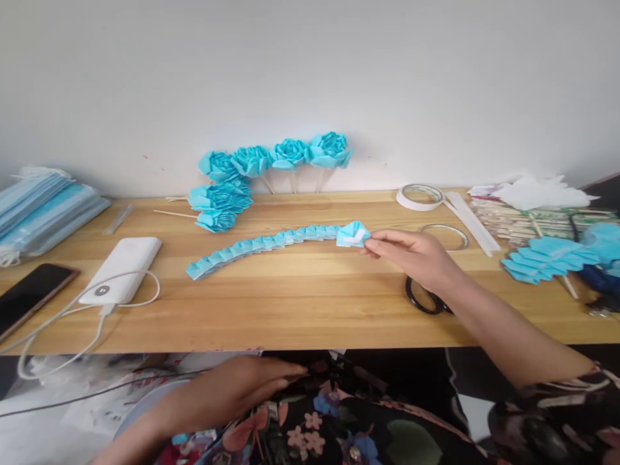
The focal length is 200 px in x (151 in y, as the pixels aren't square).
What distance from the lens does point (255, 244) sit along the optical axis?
369 millimetres

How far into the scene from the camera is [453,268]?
0.22m

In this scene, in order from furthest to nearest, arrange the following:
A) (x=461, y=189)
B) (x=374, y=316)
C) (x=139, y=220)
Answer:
(x=461, y=189)
(x=139, y=220)
(x=374, y=316)

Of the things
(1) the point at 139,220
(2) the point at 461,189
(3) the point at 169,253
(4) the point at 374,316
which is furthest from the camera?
(2) the point at 461,189

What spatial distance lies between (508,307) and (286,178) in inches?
16.78

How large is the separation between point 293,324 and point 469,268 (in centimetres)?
31.7

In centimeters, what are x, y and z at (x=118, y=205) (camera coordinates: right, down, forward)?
(-44.6, -8.3, 45.1)

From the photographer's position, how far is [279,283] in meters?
0.33

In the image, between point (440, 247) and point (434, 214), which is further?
point (434, 214)

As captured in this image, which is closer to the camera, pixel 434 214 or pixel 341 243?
pixel 341 243

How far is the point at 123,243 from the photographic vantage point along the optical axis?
1.142ft

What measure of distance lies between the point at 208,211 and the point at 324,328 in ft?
1.04

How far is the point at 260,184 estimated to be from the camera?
0.45 meters

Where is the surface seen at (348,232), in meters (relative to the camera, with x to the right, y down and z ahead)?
(0.045, 0.000, 0.240)

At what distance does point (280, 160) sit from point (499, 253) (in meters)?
0.43

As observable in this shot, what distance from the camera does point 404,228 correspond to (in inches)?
15.99

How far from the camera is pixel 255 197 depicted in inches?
18.63

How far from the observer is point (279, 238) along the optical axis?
1.240 feet

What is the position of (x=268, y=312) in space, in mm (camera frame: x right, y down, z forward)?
(-62, 156, 300)

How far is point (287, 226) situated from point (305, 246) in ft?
0.24

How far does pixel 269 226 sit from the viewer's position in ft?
1.35

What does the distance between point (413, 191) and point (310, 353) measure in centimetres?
51.9

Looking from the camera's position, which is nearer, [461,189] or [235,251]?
[235,251]
